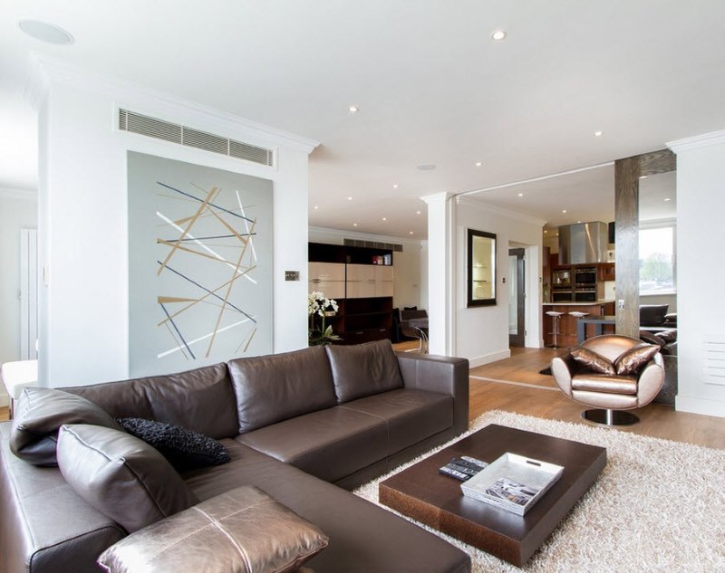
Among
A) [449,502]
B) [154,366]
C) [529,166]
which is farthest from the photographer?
[529,166]

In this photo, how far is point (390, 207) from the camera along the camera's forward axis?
22.6ft

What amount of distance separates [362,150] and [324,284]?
471cm

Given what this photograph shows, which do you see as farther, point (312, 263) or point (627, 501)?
point (312, 263)

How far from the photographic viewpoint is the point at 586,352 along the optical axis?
3863mm

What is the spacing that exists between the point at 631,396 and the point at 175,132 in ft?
13.9

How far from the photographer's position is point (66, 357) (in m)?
2.52

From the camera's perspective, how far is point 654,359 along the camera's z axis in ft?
11.7

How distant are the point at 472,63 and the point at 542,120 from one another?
1.18 metres

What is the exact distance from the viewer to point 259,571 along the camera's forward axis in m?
0.81

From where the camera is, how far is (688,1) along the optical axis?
1.99 meters

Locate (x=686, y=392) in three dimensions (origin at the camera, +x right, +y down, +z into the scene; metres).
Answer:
(3.18, 1.04, 3.97)

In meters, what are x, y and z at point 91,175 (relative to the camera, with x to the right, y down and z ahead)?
(-1.76, -0.73, 2.63)

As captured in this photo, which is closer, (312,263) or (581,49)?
(581,49)

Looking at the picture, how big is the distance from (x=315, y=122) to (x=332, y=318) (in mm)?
5825

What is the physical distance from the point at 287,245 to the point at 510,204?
171 inches

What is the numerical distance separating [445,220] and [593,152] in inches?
83.9

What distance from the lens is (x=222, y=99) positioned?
9.74ft

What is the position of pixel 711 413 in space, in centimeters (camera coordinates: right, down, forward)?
(331, 120, 383)

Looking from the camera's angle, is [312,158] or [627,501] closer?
[627,501]

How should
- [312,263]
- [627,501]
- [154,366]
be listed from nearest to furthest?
[627,501] < [154,366] < [312,263]

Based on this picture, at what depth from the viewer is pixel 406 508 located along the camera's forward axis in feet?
6.10

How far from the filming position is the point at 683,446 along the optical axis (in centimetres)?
299
